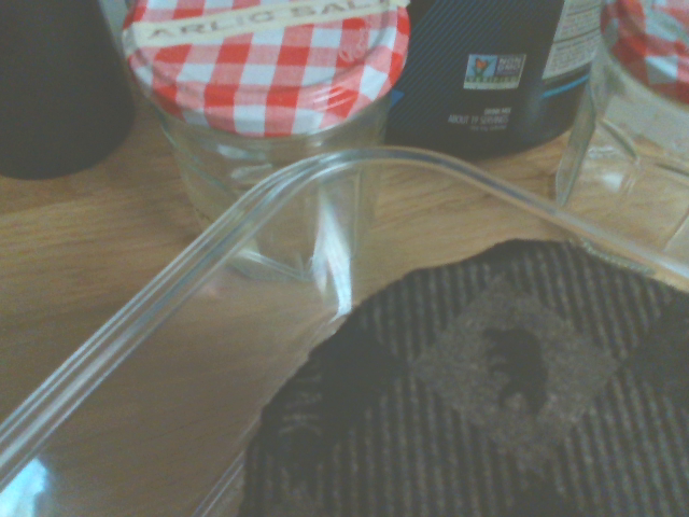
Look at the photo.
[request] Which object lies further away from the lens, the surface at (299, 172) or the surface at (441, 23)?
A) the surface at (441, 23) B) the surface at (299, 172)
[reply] A
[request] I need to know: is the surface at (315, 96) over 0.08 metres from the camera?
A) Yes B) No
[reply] A
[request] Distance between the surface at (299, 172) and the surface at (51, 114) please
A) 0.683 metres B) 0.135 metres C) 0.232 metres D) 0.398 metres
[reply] B
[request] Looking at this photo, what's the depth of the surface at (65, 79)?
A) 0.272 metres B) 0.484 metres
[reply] A
